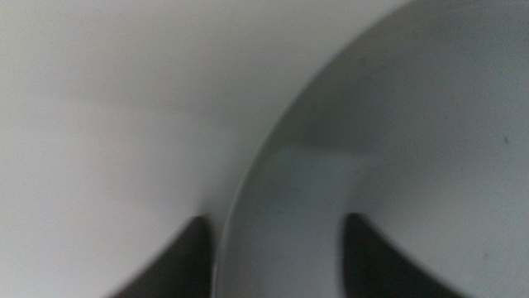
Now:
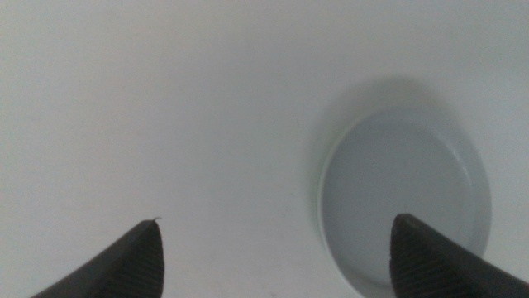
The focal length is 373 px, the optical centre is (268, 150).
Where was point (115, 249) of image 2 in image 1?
on the gripper
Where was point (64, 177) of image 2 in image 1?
out of view
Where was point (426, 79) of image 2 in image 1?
out of view
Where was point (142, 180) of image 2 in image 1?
out of view
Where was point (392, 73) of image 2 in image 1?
out of view
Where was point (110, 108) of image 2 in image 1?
out of view
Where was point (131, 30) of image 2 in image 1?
out of view
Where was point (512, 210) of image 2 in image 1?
out of view
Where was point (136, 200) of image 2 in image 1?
out of view
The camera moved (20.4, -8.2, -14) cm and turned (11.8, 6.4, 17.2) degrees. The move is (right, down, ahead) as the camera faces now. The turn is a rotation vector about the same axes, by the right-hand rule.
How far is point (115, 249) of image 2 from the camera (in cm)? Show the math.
In image 1: it moves with the camera, so can't triangulate
Depth ≈ 9.6 cm
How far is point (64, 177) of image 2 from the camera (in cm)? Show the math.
In image 1: out of view, so can't triangulate
Depth ≈ 28.6 cm
